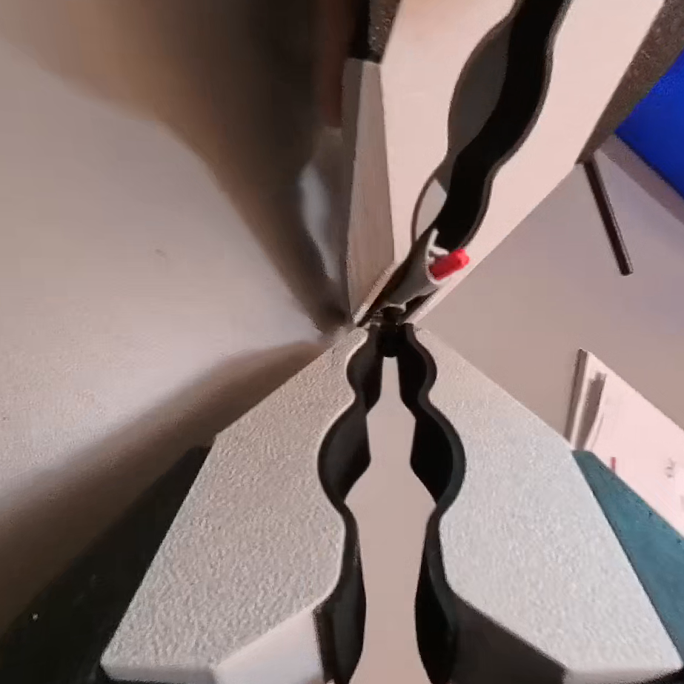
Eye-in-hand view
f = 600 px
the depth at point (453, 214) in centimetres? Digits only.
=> 15.7
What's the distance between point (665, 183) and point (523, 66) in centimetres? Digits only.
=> 20.7
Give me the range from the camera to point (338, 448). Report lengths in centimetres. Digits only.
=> 9.9
